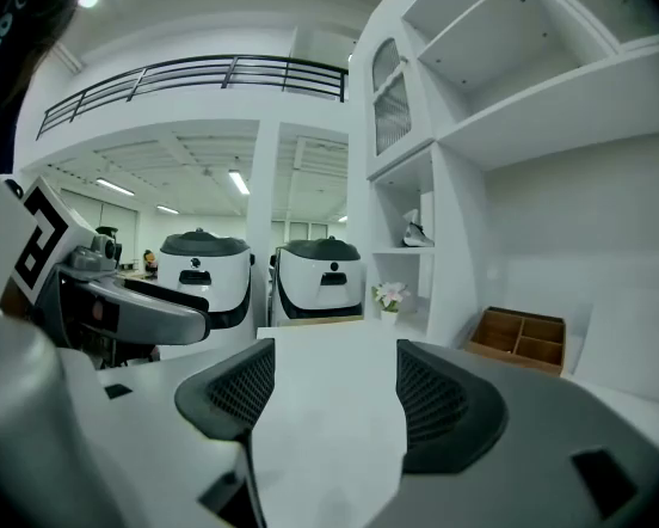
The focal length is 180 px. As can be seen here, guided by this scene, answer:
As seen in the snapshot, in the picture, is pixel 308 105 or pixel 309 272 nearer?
pixel 309 272

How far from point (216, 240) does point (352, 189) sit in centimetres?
125.8

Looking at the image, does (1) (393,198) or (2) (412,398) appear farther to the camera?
(1) (393,198)

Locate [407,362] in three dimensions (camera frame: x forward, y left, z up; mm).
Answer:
(78, -38, -48)

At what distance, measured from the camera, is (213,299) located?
83.6 centimetres

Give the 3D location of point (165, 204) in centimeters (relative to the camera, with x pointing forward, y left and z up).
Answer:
(425.7, 507.2, 174.6)

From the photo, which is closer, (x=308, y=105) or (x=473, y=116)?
(x=473, y=116)

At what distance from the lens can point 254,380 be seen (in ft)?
0.24

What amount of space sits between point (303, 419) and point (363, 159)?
164.4cm

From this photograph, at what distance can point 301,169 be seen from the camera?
9.214 feet

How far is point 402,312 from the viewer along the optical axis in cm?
64.7

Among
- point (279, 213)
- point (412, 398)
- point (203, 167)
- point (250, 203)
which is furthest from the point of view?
point (279, 213)

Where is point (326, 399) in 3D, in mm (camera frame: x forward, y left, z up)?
(255, 5, -218)

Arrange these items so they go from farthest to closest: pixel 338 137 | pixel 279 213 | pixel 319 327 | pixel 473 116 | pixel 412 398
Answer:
1. pixel 279 213
2. pixel 338 137
3. pixel 319 327
4. pixel 473 116
5. pixel 412 398

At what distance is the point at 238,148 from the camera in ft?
7.51

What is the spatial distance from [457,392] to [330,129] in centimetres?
219.2

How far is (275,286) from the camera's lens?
46.36 inches

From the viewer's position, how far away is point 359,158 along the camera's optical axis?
1.45m

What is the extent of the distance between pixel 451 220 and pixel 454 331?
0.857 ft

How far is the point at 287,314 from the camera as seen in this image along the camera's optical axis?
101.4 cm

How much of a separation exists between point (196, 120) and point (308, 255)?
6.418ft

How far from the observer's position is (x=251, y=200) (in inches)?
60.73

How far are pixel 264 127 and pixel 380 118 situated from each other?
5.125ft
